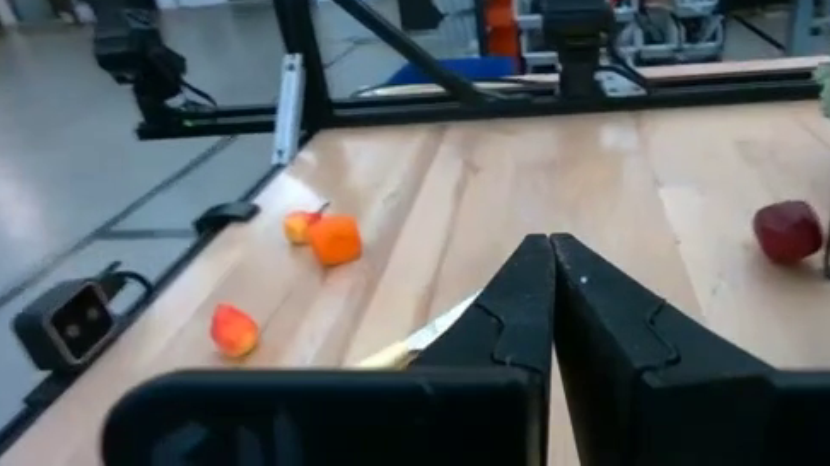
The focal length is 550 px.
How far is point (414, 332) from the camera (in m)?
0.381
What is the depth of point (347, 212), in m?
0.547
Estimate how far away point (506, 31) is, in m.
2.831
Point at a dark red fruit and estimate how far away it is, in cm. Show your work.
Position in the image: (784, 231)
Edges: (779, 201), (797, 264)
Apparent size = sqrt((797 - 779)^2 + (264 - 201)^2) = 66 px
Real size: about 4.6 cm
Depth = focal length * real size / apparent size = 550 * 4.6 / 66 = 38.3 cm
